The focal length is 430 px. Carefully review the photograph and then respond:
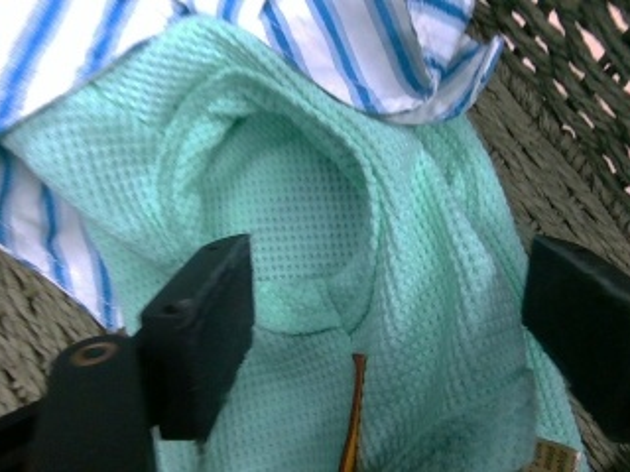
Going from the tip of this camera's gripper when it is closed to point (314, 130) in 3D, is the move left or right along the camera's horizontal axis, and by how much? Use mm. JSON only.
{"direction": "left", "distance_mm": 20}

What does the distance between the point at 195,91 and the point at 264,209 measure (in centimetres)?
3.1

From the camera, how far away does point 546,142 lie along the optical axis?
13.4 centimetres

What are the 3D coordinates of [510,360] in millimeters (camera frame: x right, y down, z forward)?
(42, 27, 89)

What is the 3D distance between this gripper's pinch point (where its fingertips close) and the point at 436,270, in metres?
0.021

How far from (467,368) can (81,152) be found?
4.01 inches

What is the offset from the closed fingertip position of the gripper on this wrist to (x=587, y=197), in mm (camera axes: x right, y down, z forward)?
(68, -20, 17)

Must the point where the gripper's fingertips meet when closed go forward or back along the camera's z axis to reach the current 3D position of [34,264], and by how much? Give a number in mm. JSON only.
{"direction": "forward", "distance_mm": 19}

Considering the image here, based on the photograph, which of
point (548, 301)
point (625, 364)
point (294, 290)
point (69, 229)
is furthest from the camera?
point (69, 229)

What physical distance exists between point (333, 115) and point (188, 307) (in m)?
0.048

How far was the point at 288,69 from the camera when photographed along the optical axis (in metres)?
0.088

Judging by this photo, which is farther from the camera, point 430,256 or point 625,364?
point 430,256

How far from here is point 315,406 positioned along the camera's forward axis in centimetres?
9.8

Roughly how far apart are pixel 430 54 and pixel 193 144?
2.35 inches

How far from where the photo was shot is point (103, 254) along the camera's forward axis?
10.6cm

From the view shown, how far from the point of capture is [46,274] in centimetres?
13.2

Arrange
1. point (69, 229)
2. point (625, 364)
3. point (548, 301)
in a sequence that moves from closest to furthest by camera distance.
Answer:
point (625, 364), point (548, 301), point (69, 229)

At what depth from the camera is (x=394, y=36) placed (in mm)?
101

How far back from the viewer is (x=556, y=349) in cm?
8.1

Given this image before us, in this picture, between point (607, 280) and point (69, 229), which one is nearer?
point (607, 280)

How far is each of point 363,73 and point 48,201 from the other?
0.094 metres

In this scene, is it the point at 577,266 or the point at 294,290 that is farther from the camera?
the point at 294,290

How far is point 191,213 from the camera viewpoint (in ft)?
0.337

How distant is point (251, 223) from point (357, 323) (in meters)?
0.036

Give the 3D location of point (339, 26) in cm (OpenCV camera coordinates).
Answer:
(0.6, -5.1, 10.4)

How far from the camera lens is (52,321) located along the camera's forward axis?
0.142 meters

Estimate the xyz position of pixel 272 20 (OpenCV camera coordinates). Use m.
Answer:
(-0.009, -0.046, 0.092)
